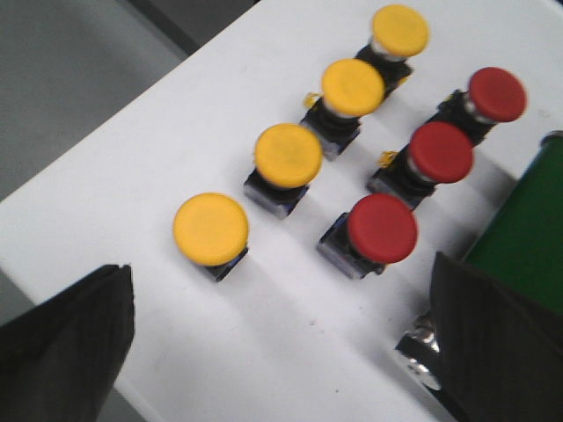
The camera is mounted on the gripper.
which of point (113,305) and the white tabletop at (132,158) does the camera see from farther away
white tabletop at (132,158)

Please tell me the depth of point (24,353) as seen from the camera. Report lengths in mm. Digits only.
66

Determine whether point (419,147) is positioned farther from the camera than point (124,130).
No

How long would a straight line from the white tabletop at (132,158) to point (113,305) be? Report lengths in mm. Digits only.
220

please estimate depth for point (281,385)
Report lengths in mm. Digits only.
269

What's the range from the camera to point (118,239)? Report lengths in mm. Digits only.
283

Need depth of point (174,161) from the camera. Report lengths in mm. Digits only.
304

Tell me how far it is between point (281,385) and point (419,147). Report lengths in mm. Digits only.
167

